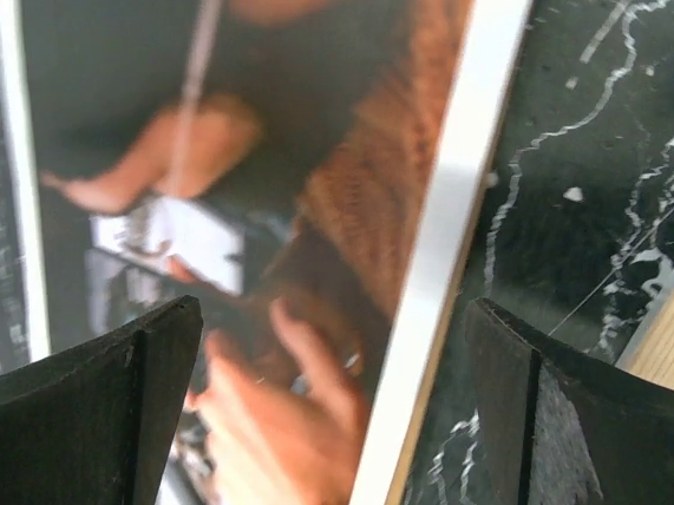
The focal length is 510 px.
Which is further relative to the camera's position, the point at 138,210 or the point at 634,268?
the point at 138,210

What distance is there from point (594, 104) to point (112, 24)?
22.4 cm

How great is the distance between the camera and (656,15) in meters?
0.13

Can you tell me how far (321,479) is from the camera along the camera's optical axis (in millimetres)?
256

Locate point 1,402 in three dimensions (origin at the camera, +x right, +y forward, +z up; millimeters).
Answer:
(-47, 73, -21)

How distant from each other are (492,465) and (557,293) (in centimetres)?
7.1

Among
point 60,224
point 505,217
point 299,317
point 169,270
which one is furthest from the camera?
point 60,224

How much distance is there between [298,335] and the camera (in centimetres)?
23.8

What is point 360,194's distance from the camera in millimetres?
197

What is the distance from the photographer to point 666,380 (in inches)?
5.59

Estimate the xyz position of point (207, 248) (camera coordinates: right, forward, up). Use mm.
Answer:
(-64, 257, 2)

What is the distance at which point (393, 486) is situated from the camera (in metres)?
0.23

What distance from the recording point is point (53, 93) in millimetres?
297

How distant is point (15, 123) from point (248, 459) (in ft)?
0.84

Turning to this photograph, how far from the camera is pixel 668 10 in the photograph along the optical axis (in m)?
0.13

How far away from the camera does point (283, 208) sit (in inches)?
8.69

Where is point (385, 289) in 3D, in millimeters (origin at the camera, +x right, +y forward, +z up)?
(19, 202, -15)

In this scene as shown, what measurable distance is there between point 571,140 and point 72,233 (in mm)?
295

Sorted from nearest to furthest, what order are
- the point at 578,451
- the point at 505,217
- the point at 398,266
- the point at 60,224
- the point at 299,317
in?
the point at 578,451, the point at 505,217, the point at 398,266, the point at 299,317, the point at 60,224

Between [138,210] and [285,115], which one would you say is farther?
[138,210]

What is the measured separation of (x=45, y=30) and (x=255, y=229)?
0.17 meters

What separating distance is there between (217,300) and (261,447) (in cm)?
8.4
